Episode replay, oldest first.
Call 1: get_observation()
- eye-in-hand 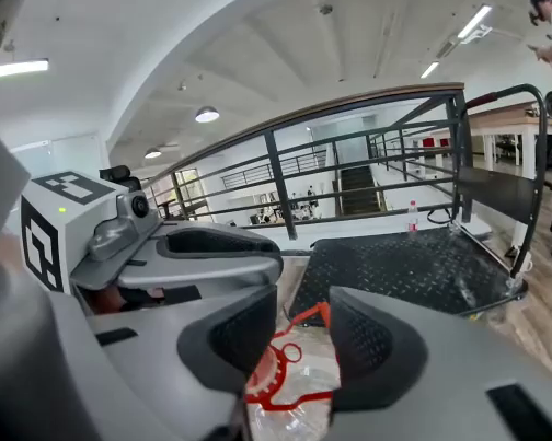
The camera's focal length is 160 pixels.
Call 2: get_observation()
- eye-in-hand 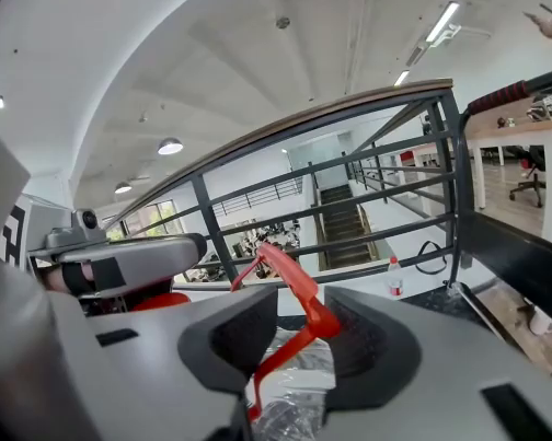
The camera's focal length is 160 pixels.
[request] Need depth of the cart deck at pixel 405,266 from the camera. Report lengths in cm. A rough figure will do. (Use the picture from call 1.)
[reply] 55 centimetres
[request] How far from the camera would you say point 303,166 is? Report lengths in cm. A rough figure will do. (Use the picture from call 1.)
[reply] 690 centimetres
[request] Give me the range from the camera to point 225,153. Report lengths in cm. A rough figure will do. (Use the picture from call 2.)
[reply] 74 centimetres
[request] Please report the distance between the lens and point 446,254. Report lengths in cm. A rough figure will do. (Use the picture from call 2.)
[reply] 55 centimetres
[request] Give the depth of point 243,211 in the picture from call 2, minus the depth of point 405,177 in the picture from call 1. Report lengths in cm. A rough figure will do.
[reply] 559 centimetres
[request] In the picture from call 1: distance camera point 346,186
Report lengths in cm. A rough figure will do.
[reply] 555 centimetres
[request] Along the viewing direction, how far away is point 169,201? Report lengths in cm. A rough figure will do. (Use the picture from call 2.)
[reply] 676 centimetres
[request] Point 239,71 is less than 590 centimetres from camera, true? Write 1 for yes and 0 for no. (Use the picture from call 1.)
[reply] 1
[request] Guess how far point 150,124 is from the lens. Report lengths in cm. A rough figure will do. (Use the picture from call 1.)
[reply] 437 centimetres
